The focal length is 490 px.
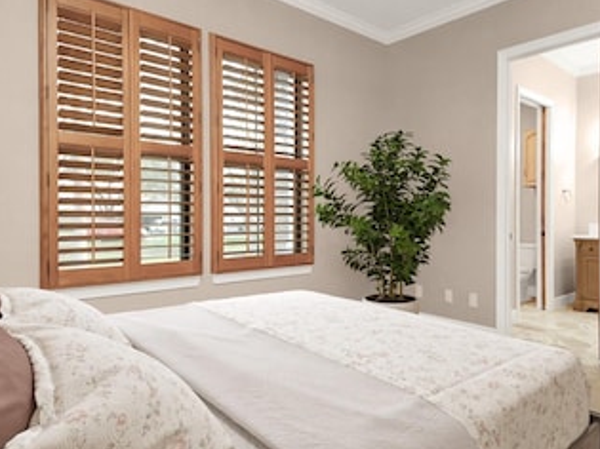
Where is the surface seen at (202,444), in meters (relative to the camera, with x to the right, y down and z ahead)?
(-0.16, 0.40, 0.95)

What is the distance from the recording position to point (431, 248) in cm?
442

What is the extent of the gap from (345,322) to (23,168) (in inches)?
81.6

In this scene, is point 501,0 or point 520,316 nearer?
point 501,0

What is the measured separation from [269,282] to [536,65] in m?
3.49

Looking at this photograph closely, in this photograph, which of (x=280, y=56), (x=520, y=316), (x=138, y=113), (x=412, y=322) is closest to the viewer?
(x=412, y=322)

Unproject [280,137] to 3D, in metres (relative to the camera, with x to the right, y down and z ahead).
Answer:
(-0.10, -0.71, 4.09)

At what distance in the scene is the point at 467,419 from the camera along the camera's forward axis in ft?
3.89

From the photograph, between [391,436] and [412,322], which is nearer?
[391,436]

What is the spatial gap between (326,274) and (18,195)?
7.56 ft

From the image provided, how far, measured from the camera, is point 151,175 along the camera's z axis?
11.3ft

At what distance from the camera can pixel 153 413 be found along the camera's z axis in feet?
3.02

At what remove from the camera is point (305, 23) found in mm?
4206

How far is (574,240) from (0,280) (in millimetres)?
5045

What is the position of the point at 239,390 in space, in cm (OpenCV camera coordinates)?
(-14, 44, 135)

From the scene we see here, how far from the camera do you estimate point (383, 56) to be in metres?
4.81

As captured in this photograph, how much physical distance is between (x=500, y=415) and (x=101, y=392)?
949mm

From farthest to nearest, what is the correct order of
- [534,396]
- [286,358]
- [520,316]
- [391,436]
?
1. [520,316]
2. [286,358]
3. [534,396]
4. [391,436]

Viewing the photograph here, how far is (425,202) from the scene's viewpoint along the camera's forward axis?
3794 millimetres

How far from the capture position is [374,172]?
4108mm

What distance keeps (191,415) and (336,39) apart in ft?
13.3

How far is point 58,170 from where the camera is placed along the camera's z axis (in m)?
3.11

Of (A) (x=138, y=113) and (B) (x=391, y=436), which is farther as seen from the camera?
(A) (x=138, y=113)
